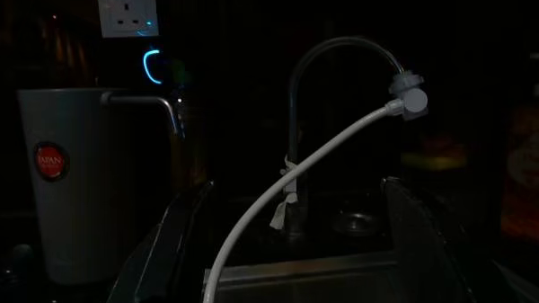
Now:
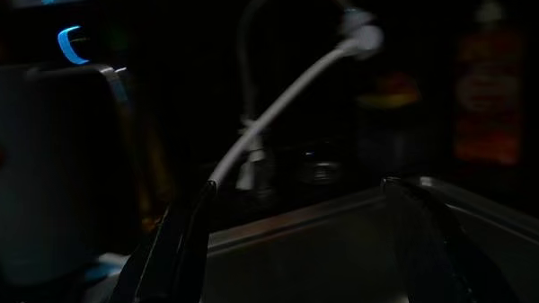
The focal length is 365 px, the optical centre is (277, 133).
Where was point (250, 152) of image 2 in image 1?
[287, 193]
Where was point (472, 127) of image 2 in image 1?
[522, 202]
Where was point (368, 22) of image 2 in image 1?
[417, 85]
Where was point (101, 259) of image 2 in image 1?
hidden
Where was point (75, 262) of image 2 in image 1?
[109, 271]
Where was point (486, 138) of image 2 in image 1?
[536, 217]
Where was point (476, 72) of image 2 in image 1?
[530, 146]
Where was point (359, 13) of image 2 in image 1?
[409, 76]
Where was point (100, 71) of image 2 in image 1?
[161, 101]
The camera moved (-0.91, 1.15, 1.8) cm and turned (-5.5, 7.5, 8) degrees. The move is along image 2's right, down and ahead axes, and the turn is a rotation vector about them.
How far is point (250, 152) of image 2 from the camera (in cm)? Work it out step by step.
In image 1: (287, 193)
Lens distortion: small
Corrected for the turn = (287, 193) rotated by (5.5, -7.5, -8) degrees = (245, 159)
Disparity in y = 159 - 152 = 7 px, too small to triangulate
Depth ≈ 52.3 cm
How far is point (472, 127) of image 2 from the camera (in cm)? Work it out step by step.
In image 1: (522, 202)
Lens distortion: small
Corrected for the turn = (522, 202) rotated by (5.5, -7.5, -8) degrees = (460, 134)
Disparity in x = 460 - 472 = -12 px
Pixels from centre = 460 - 277 = 183 px
Depth = (focal length · move right - pixels from centre · move ahead) / disparity = (365 · (-0.91) - 183 · 1.8) / (-12) = (-332.15 - 329.4) / (-12) = -661.55 / (-12) = 55.1 cm
